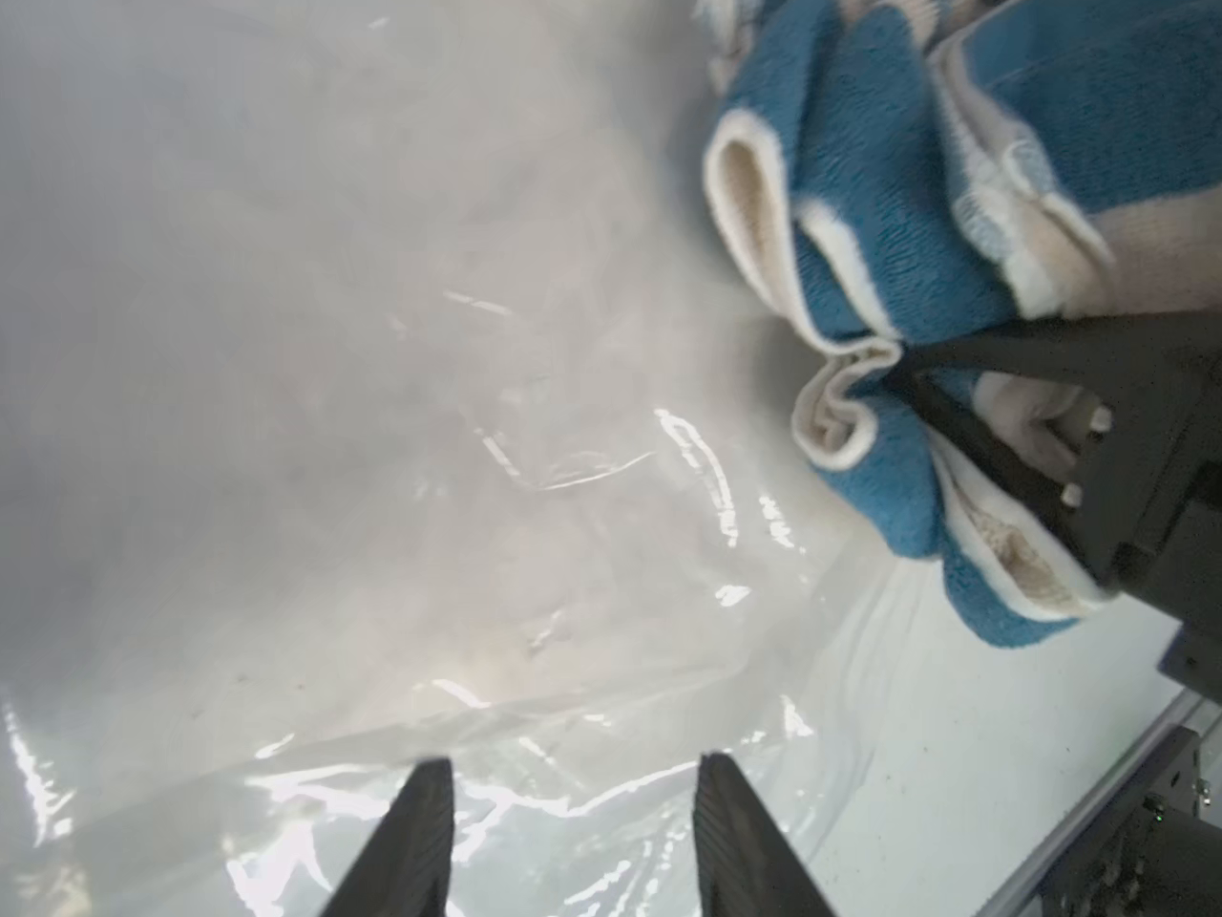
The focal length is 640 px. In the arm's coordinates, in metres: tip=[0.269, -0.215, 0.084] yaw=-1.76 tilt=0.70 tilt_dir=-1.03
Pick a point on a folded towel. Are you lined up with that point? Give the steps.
Folded towel: pixel (893, 140)
Where the gripper would land if lowered vertically: (372, 611)
Error right in the picture ≈ 0.105 m
Error up in the picture ≈ 0.104 m
Picture right, in the arm's axes = (cos(yaw), sin(yaw)) = (cos(-1.76), sin(-1.76)) = (-0.188, -0.982)
Picture up, in the arm's axes = (-sin(yaw), cos(yaw)) = (0.982, -0.188)
Move = error right × picture right + error up × picture up = 0.105 × (-0.188, -0.982) + 0.104 × (0.982, -0.188) = (0.082, -0.123) m
New position = tip + move = (0.269, -0.215) + (0.082, -0.123) = (0.351, -0.338) m
Distance to move = √(0.082² + (-0.123)²) = 0.148 m
Lined up (within 0.02 m)? 0.148 ≥ 0.02, so no
